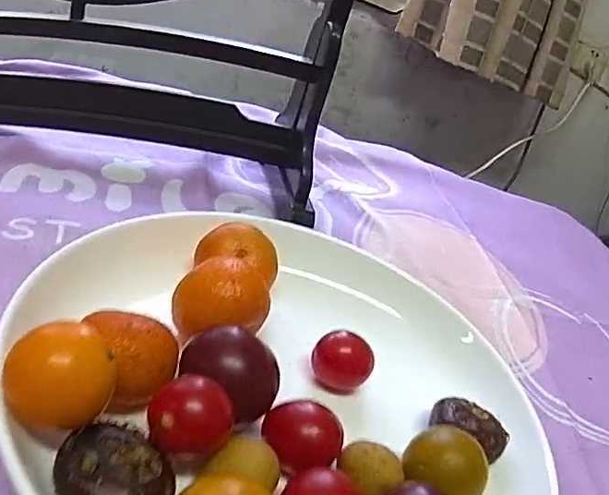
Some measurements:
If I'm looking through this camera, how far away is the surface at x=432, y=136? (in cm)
About 114.1 cm

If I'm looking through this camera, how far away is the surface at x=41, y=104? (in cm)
About 37.2 cm

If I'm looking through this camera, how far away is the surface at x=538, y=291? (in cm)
About 45.3 cm

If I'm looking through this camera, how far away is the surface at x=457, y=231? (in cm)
About 47.6 cm

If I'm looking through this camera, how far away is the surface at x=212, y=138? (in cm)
About 40.7 cm

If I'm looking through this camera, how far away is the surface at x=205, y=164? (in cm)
About 43.0 cm

